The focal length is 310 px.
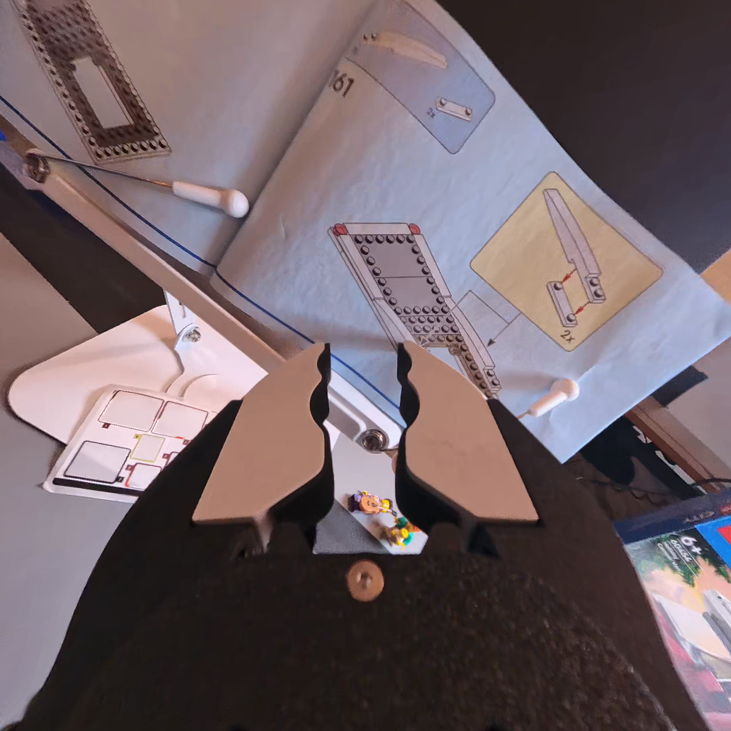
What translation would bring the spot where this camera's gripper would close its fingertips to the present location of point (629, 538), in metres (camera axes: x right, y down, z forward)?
(0.266, 0.182, 0.164)

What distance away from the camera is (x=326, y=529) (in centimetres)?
26.7

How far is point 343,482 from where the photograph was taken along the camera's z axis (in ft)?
1.006

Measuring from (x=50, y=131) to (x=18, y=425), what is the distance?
0.180 metres

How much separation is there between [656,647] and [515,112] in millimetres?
141

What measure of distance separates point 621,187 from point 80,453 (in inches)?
12.65

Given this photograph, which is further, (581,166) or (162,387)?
(162,387)

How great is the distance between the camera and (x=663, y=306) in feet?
0.399

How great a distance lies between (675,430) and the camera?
147.7cm

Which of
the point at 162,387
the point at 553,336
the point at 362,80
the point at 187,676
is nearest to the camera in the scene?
the point at 187,676

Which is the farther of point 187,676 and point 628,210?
point 628,210

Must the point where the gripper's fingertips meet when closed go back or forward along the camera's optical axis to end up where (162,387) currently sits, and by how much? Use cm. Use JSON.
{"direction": "forward", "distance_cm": 11.6}

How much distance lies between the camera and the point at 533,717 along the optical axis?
37 millimetres

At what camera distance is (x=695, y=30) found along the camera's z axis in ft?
0.320

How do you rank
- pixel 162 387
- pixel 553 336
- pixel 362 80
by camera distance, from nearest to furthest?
pixel 362 80, pixel 553 336, pixel 162 387

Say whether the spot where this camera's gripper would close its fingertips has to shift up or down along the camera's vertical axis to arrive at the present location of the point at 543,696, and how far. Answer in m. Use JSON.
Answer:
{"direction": "down", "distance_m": 0.050}

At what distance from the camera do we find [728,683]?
252 mm

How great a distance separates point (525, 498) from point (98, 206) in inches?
7.60

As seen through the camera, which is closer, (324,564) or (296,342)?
(324,564)

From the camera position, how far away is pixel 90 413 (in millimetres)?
218

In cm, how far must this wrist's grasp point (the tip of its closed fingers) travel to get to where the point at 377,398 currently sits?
2.5

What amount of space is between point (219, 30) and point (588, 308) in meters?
0.173

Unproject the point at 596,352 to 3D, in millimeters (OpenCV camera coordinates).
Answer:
(98, -6, 131)

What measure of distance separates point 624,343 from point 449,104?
11.5 cm

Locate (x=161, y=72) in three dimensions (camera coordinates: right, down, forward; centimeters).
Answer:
(-7.7, -11.0, 11.5)

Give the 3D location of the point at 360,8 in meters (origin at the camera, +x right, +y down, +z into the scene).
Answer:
(-0.002, -0.123, 0.105)

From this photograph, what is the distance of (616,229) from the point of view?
11.6 centimetres
